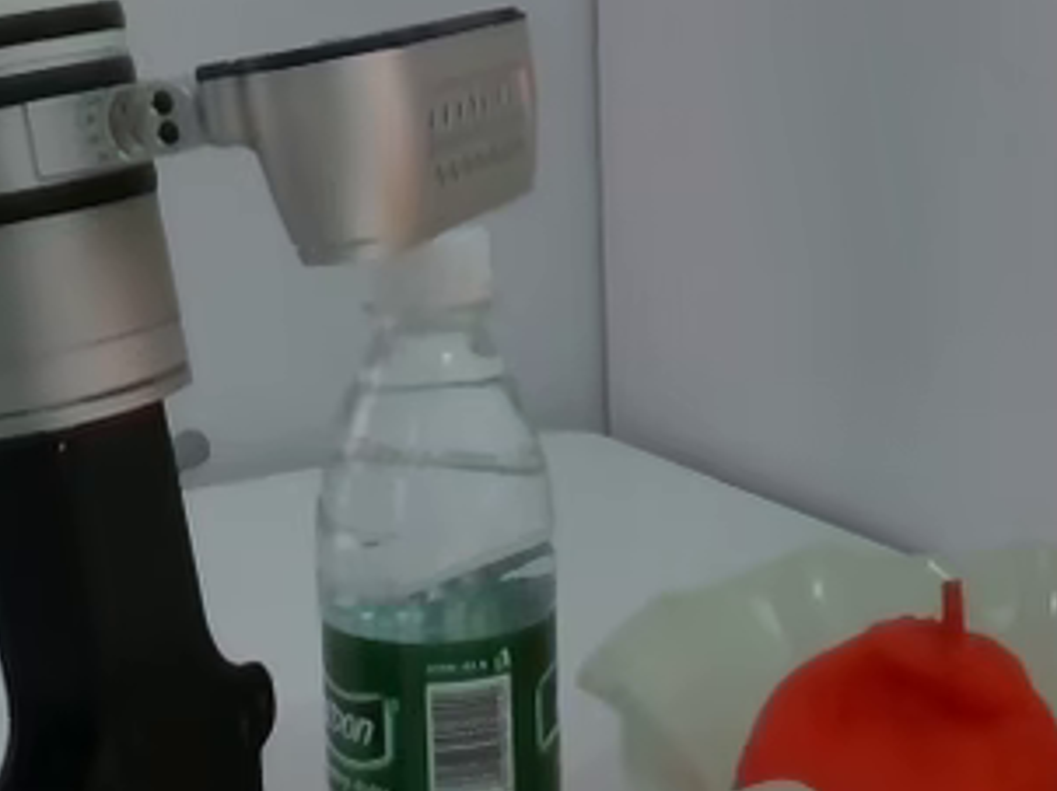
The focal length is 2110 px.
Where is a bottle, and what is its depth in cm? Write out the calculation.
Location: (435, 519)
Endpoints: (320, 595), (554, 588)
Size in the image = √((554 − 320)² + (595 − 588)²) = 234 px
True size ≈ 5.8 cm
Distance from the camera = focal length × true size / size in the image = 2110 × 5.8 / 234 = 52.3 cm
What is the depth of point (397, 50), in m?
0.409
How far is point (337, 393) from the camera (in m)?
1.034
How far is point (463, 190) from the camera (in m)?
0.428
